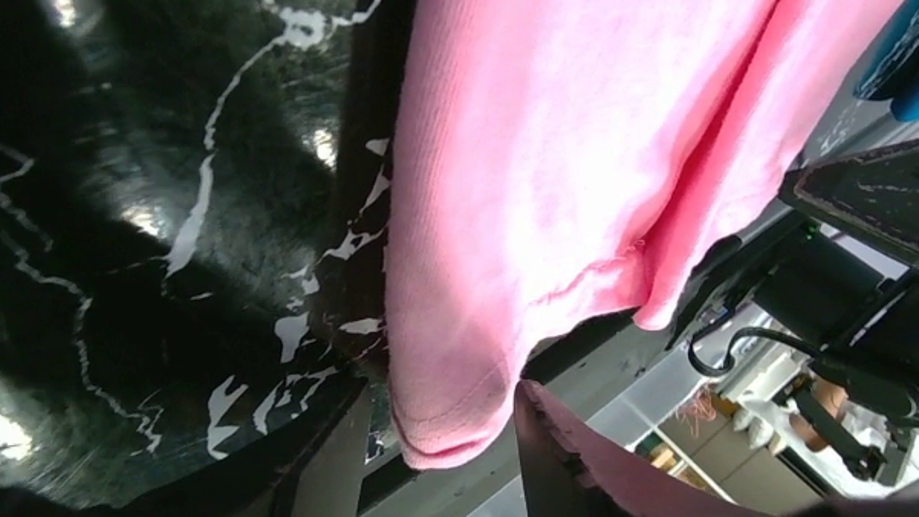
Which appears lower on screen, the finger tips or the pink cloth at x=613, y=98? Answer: the finger tips
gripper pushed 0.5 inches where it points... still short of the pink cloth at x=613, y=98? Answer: yes
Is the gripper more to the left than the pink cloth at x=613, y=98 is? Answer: yes
